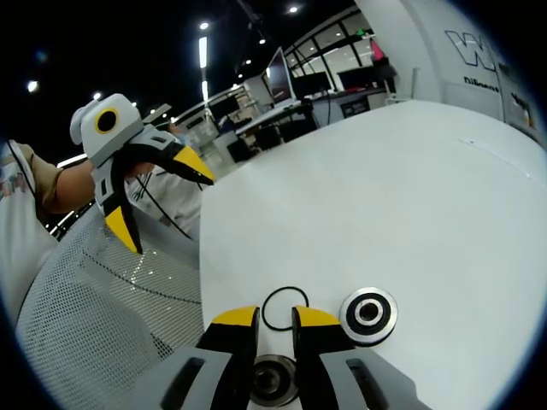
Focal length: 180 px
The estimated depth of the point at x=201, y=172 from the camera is 14.2 centimeters.
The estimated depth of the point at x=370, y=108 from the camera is 157.4 centimeters.
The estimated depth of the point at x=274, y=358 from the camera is 9.5 centimeters.
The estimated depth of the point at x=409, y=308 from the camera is 9.5 centimeters.
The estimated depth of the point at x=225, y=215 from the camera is 32.4 centimeters.
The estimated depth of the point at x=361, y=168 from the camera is 27.0 centimeters.
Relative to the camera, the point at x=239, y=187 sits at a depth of 40.8 centimeters.
